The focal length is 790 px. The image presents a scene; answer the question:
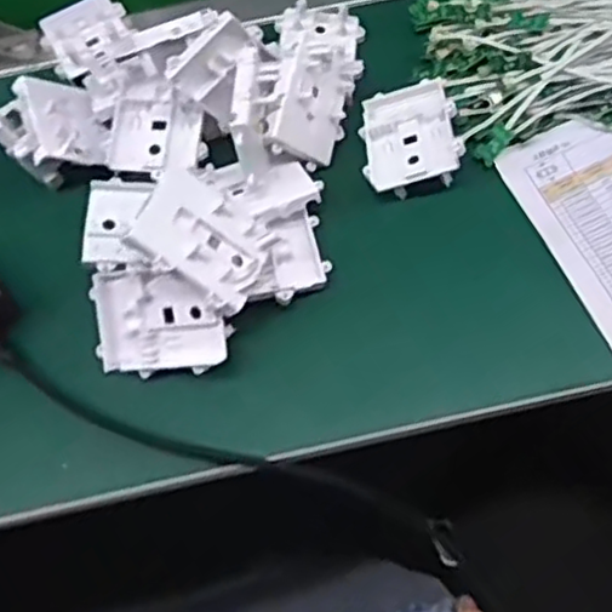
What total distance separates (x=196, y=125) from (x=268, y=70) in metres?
0.068

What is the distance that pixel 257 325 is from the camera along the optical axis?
52.6 centimetres

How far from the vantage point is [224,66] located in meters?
0.530

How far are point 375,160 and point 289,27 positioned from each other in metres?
0.144

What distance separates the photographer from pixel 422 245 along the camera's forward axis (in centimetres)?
53.2

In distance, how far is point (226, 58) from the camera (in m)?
0.528

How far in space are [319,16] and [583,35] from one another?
205 mm

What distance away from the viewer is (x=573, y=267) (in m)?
0.498

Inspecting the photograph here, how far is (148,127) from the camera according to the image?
22.04 inches

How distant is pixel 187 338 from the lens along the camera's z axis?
510 mm

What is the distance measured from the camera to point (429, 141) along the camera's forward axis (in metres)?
0.526

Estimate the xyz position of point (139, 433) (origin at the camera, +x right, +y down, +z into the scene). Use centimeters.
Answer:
(-9.6, 6.9, 51.3)

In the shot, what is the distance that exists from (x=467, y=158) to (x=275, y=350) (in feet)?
0.603

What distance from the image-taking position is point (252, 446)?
20.23 inches

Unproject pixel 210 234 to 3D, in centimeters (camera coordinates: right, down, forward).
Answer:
(-5.7, -4.7, 49.2)

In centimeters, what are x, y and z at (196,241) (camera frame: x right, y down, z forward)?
(-6.4, -4.2, 48.5)
